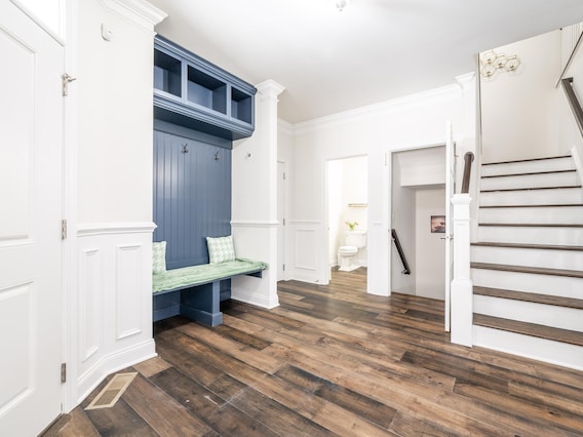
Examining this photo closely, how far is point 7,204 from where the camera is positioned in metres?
1.25

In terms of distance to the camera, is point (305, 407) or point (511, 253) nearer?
point (305, 407)

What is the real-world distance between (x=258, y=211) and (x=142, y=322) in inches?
66.7

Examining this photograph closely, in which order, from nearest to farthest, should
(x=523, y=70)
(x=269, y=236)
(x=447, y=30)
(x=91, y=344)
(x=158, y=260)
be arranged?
(x=91, y=344), (x=447, y=30), (x=158, y=260), (x=269, y=236), (x=523, y=70)

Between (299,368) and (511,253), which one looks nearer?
(299,368)

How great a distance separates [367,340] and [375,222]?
1.79 metres

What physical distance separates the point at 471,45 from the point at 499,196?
1820 millimetres

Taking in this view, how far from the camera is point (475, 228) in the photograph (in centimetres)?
301

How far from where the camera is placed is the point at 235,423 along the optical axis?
1.44 metres

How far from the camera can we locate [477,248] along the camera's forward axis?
2.76 metres

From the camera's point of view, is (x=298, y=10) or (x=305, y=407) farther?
(x=298, y=10)

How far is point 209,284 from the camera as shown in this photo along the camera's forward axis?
109 inches

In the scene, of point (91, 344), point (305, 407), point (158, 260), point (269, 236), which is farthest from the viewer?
point (269, 236)

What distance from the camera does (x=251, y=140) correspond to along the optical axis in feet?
11.3

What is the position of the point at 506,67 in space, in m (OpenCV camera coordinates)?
(3.53, -2.48, 4.29)

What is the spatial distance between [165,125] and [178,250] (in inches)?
52.8

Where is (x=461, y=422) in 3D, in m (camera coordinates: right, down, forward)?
(0.89, 1.07, 1.38)

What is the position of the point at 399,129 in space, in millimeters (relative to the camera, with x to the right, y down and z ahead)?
(1453, -1184, 3564)

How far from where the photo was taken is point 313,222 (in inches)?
172

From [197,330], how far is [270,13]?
2796 mm

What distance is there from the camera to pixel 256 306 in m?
3.32

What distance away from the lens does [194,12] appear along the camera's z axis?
2161 millimetres

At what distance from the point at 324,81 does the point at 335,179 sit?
3.20 meters
